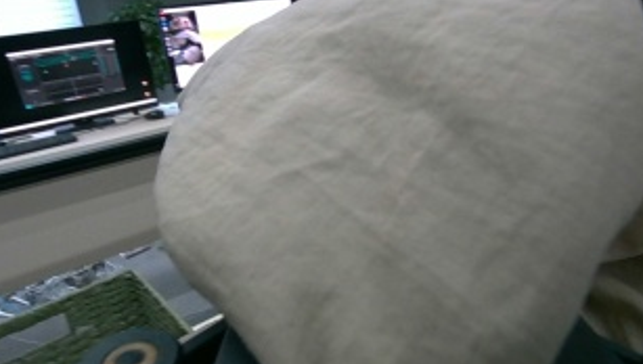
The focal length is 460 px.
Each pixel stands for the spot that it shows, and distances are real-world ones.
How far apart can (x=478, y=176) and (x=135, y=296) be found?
0.59m

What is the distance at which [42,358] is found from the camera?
0.52 m

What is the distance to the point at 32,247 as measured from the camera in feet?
4.79

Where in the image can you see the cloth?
[411, 191]

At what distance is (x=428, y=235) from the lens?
0.196ft

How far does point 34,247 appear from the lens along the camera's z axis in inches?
57.59

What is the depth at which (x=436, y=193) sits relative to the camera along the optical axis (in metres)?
0.06

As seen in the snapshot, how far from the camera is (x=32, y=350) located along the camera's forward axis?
51.6 cm

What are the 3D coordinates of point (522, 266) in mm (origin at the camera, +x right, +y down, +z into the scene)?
(26, 11, 58)

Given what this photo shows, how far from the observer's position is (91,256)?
1.54 m

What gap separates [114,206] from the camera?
1517 mm

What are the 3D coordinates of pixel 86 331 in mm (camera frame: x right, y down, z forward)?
(-276, 176, 544)
